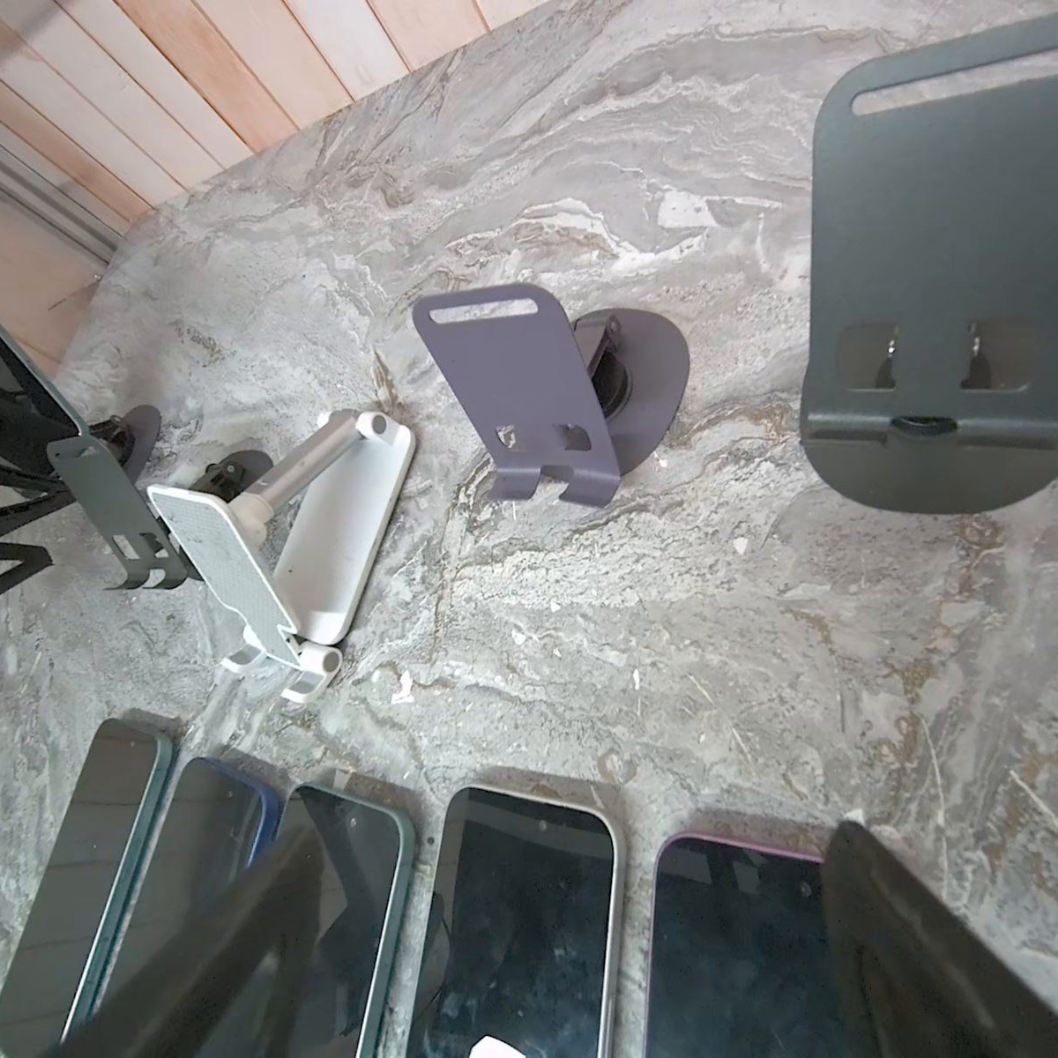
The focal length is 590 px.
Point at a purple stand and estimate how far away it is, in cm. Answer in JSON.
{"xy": [567, 394], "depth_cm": 20.6}
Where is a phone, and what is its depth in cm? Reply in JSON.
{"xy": [519, 942], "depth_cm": 19.1}
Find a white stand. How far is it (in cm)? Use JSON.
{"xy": [226, 538], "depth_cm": 24.1}
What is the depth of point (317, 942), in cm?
7.5
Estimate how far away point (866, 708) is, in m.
0.177
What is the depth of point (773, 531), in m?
0.208
